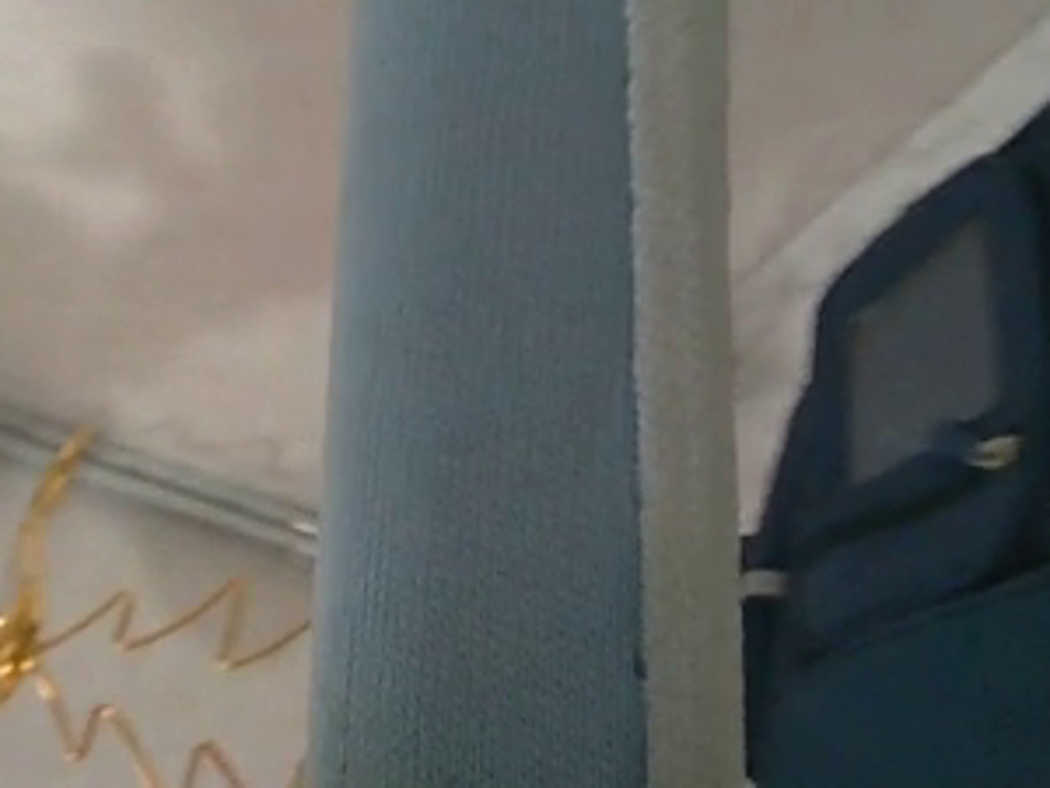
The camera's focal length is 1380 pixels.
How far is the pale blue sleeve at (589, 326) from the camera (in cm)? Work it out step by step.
Physical size ≈ 2.1 cm
Edges: (339, 314), (730, 334)
Size in pixels = √((730 − 339)² + (334 − 314)²) = 392 px
Depth = focal length × physical size ÷ size in pixels = 1380 × 2.1 ÷ 392 = 7.4 cm
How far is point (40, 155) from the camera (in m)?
0.739
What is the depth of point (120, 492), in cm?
102.0
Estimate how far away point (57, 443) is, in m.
0.996
